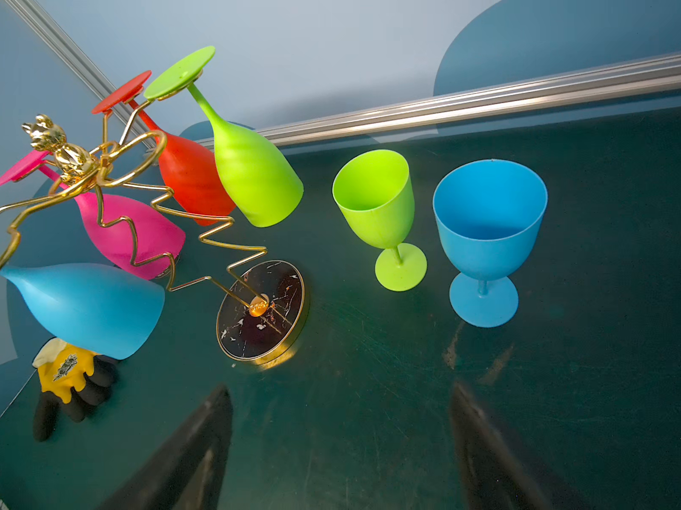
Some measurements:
the counter seen at (x=586, y=398) to the spot at pixel (x=191, y=40) dist (centimetres)	77.3
the spot at pixel (x=390, y=281) to the spot at pixel (x=31, y=116) dist (centimetres)	82.7
the spot at pixel (x=287, y=319) to the spot at pixel (x=650, y=80) dist (centimetres)	55.6
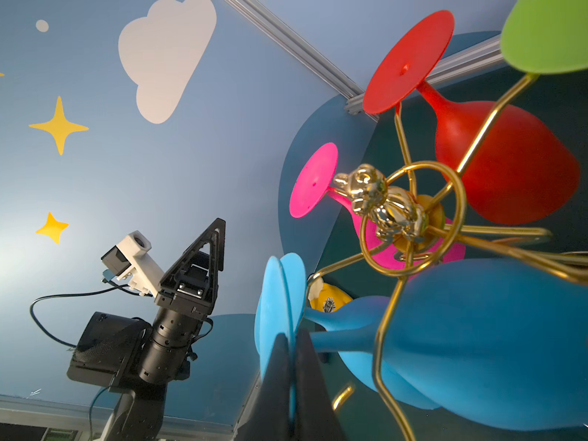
the spot at pixel (x=432, y=25) to the spot at pixel (x=136, y=208) dist (centimetres)	64.5
the spot at pixel (x=214, y=198) to the spot at pixel (x=119, y=103) dist (centimetres)	29.1
the spot at pixel (x=410, y=79) to the spot at pixel (x=564, y=21) dist (centimetres)	8.0
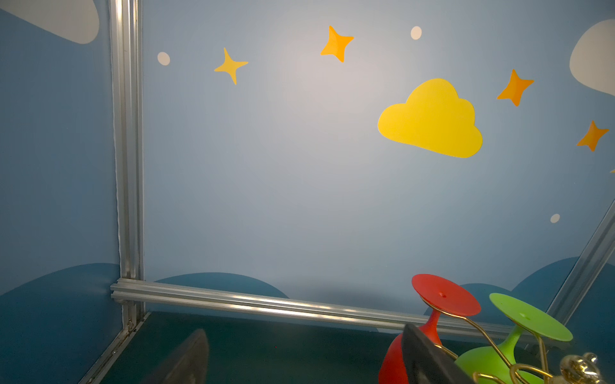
the spot at pixel (x=125, y=359) to the back wall seen at (x=316, y=83) dist (centimetres)	60.3
the spot at pixel (x=517, y=219) to the spot at pixel (x=384, y=233) dist (centimetres)	35.3
the spot at pixel (x=117, y=167) to the spot at pixel (x=171, y=110) dist (centimetres)	14.1
